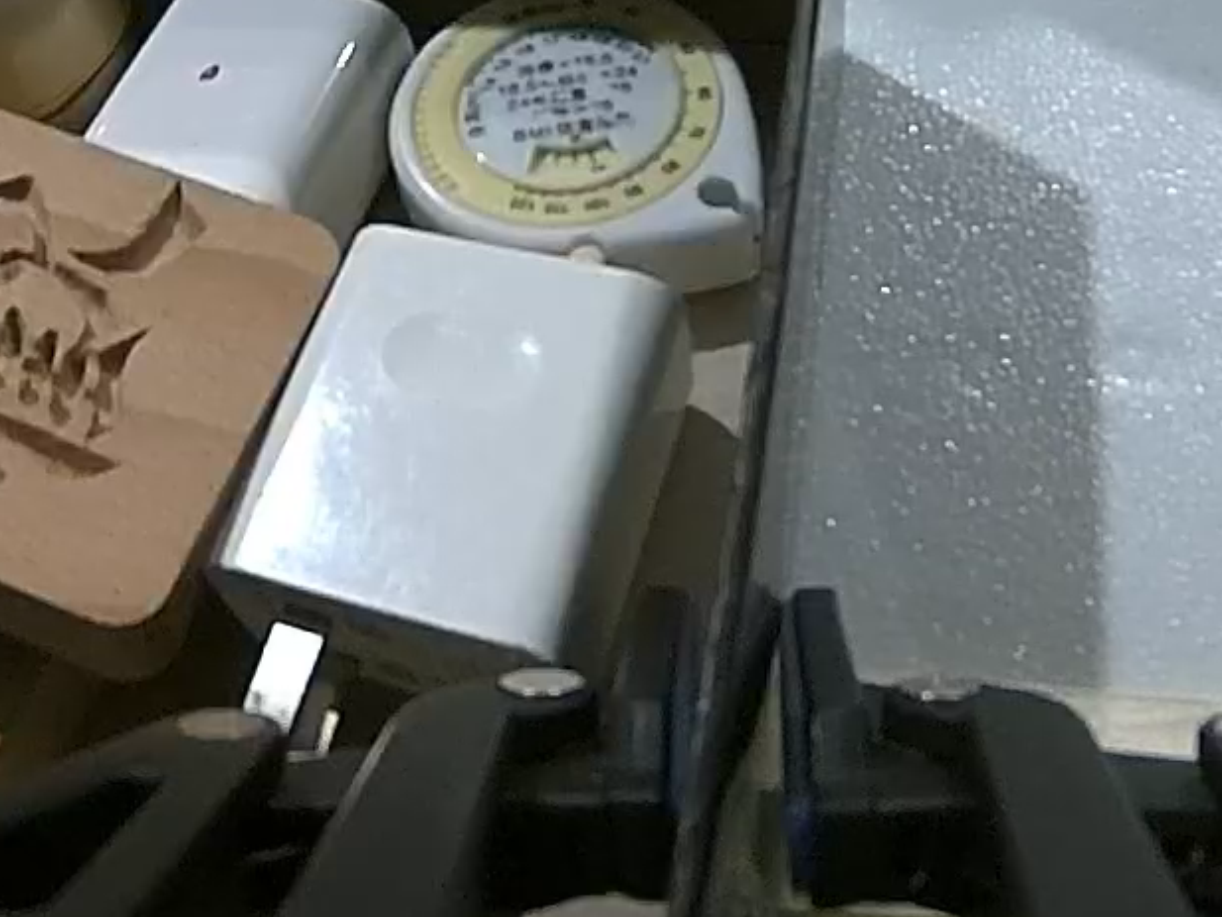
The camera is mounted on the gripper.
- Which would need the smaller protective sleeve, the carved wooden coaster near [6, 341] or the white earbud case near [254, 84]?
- the white earbud case
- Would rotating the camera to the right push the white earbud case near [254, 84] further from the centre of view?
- yes
